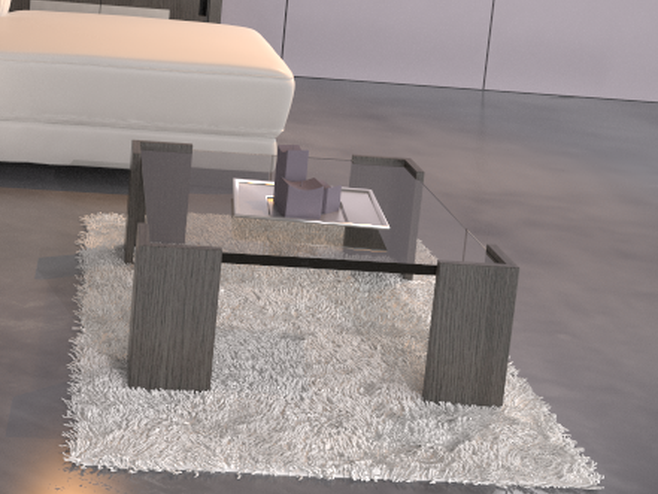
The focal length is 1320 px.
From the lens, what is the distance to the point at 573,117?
5.96 metres

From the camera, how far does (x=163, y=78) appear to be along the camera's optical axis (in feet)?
12.4

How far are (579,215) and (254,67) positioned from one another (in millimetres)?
1118

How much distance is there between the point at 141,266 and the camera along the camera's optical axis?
2372mm

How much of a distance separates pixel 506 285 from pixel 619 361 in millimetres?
535

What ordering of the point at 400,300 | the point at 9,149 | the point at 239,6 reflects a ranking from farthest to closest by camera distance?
the point at 239,6, the point at 9,149, the point at 400,300

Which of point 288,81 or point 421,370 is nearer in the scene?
point 421,370

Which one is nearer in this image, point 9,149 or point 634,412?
point 634,412

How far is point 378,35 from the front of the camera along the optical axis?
6.31 m

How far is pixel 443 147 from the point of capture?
16.4 feet

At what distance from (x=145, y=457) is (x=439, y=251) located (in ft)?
2.39

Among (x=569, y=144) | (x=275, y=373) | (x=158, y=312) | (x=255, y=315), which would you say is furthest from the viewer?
(x=569, y=144)

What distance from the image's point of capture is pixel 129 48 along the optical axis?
3.83m

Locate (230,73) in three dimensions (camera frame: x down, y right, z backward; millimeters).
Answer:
(-502, -285, -3818)

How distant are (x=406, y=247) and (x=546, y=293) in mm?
852

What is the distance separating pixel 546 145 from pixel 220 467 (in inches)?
130

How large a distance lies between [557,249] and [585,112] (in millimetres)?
2520

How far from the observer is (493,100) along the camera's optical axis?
20.3 ft

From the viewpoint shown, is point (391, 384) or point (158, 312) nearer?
point (158, 312)

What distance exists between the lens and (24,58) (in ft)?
12.2

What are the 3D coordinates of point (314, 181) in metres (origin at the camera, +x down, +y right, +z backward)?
(-0.13, -0.03, -2.72)

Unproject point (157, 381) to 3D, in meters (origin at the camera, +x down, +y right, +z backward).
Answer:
(0.24, -0.31, -2.44)

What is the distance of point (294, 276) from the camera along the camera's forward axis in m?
3.19
